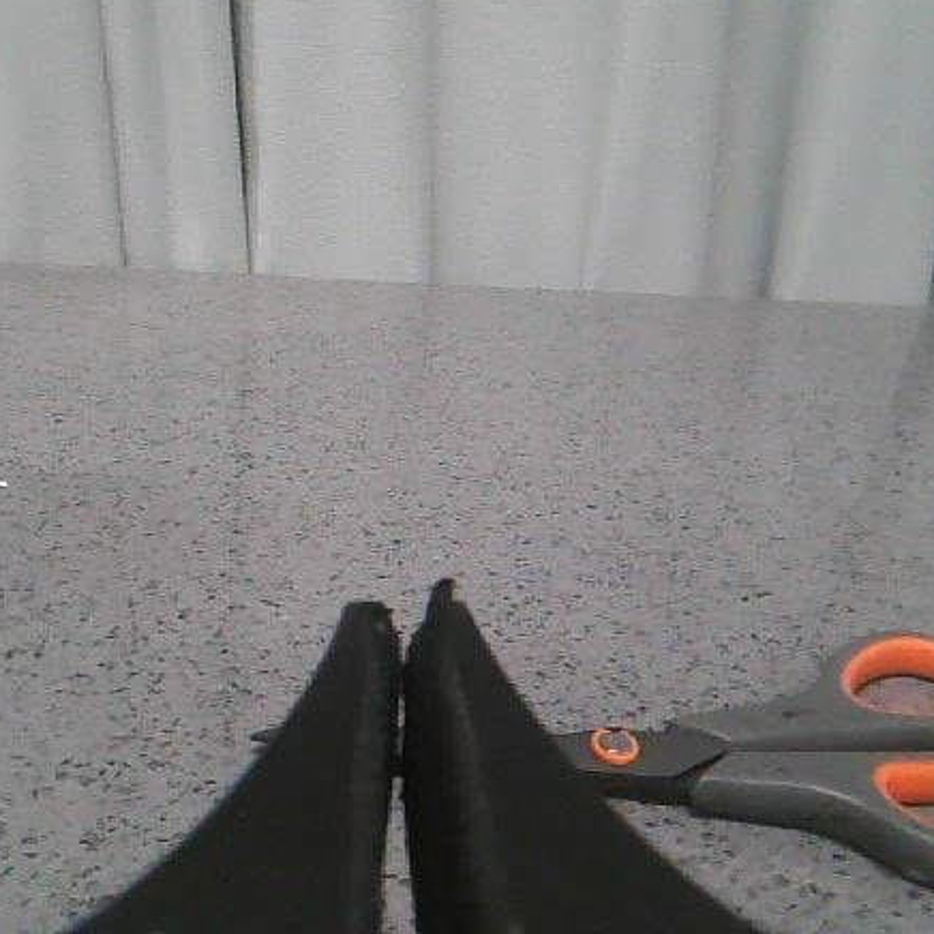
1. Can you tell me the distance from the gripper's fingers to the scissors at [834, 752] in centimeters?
16.4 cm
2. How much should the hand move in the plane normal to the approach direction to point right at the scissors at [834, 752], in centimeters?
right: 9.8 cm, down: 9.1 cm
